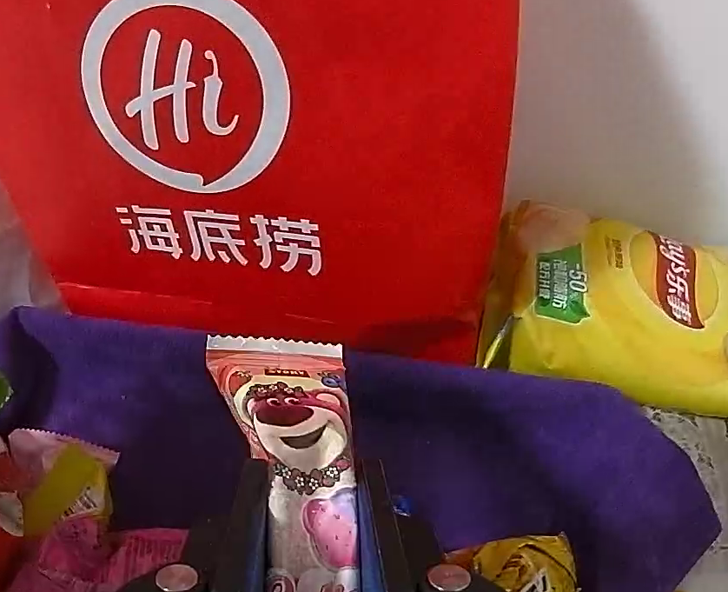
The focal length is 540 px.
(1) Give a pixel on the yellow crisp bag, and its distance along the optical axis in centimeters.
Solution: (641, 322), 23.7 centimeters
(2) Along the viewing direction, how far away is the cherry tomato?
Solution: The camera can't see the cherry tomato from here.
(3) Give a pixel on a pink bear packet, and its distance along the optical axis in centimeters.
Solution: (310, 530), 9.8 centimeters
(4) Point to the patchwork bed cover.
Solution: I don't see any patchwork bed cover in this image.
